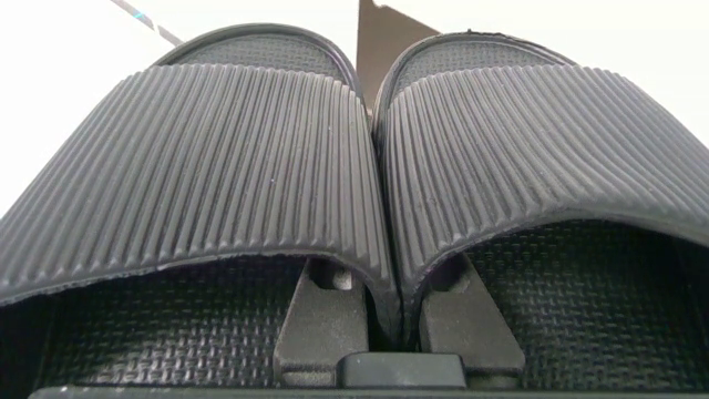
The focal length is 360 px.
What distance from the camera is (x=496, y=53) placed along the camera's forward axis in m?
0.16

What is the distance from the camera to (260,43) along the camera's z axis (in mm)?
157

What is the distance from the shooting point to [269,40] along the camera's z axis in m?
0.16

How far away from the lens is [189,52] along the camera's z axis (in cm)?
14.5

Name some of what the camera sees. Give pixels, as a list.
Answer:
- black slippers (277, 166)

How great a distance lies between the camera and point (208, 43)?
15.0 cm

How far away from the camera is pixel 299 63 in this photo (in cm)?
15.2

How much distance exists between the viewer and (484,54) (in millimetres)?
164

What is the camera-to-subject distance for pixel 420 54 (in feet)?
0.53

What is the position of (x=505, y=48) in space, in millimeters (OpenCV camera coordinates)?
(70, -69, 166)
